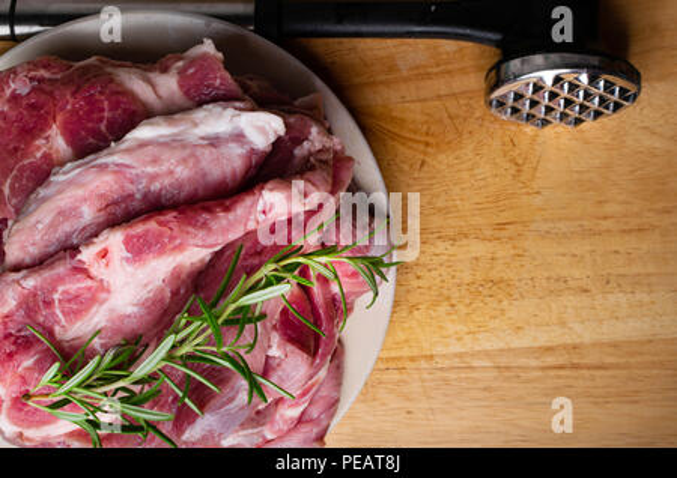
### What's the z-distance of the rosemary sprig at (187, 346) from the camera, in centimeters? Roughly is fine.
roughly 39 centimeters

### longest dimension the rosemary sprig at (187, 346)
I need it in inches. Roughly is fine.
roughly 6 inches

